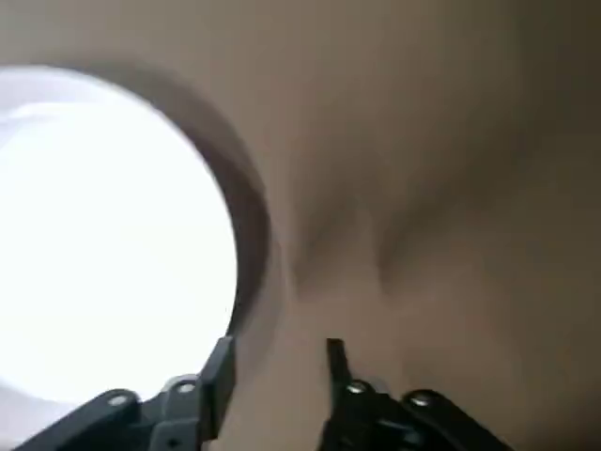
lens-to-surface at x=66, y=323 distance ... 19.7cm
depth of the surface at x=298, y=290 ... 20.2cm
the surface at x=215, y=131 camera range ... 19.1cm
